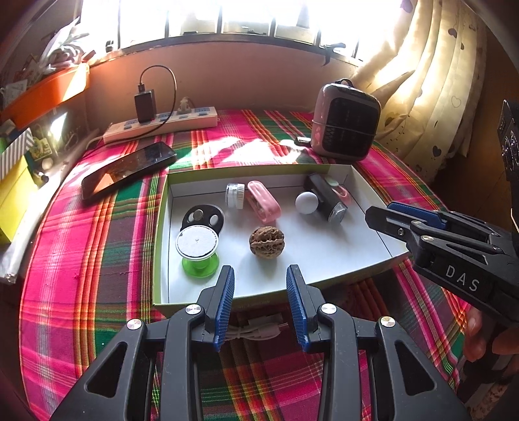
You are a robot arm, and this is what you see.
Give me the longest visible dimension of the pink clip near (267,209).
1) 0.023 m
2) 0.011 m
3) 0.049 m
3
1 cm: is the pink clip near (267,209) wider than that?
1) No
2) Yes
2
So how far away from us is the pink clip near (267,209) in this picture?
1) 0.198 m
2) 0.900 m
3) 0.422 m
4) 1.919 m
1
